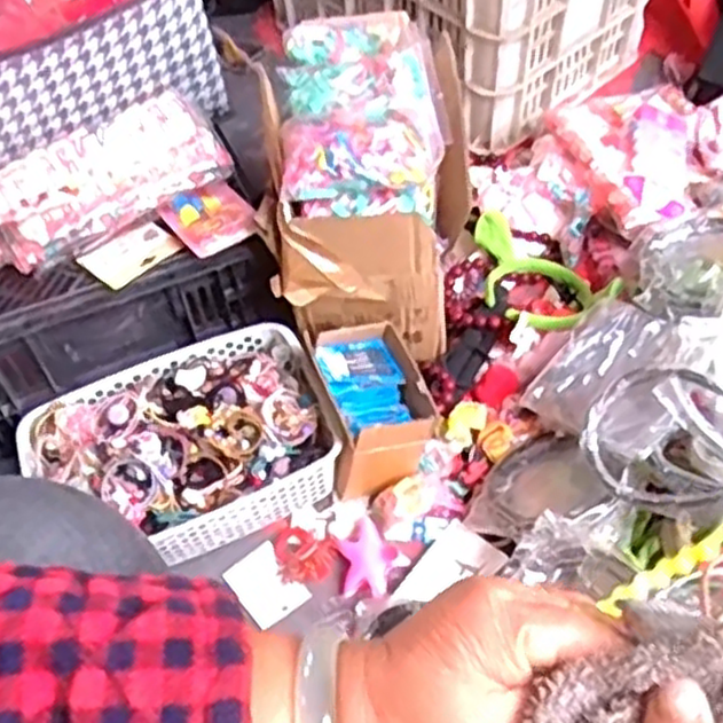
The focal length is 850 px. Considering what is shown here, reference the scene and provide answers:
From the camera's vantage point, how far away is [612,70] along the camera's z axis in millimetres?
1290

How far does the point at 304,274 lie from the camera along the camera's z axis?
0.81 meters

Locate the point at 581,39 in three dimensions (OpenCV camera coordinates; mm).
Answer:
(301, -440, 1176)

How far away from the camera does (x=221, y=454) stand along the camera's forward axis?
0.83 metres

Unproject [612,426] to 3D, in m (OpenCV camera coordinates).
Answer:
(0.241, 0.063, 0.816)

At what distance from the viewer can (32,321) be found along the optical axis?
2.748ft

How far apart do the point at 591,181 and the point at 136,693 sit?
3.019ft

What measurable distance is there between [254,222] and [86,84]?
220 millimetres

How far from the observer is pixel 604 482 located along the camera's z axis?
30.94 inches

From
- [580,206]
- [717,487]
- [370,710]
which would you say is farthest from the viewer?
[580,206]

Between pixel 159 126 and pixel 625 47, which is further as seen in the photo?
pixel 625 47

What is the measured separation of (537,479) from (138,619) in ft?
2.07

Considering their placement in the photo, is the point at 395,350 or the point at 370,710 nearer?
the point at 370,710

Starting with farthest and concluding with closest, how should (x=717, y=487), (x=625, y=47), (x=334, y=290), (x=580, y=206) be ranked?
(x=625, y=47)
(x=580, y=206)
(x=334, y=290)
(x=717, y=487)

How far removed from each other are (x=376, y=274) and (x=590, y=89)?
640mm

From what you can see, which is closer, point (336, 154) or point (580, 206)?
point (336, 154)

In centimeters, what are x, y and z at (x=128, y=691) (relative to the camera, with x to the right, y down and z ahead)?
(-7.3, 10.4, 26.6)

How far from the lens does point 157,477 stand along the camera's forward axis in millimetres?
803

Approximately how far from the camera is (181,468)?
2.679 feet

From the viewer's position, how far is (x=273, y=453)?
32.69 inches

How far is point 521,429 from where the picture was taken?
35.70 inches

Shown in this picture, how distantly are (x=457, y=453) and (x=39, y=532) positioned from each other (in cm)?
57.9

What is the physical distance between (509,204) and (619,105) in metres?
0.21
